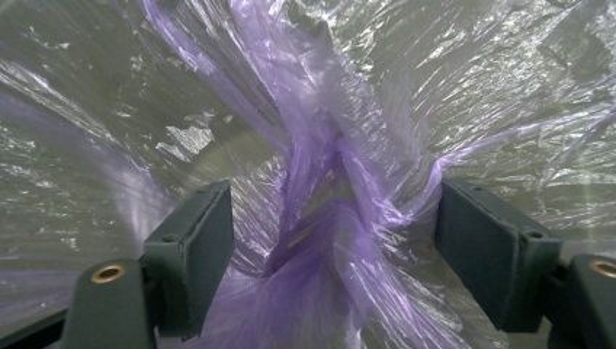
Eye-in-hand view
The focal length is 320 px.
The camera is separated from point (448, 50) by 4 inches.
Seen from the camera, point (442, 103) lies at a depth of 4 inches.
The estimated distance from point (458, 15) to point (448, 50) is 1 inch.
The distance between the camera and point (407, 76) comes out to 4 inches.
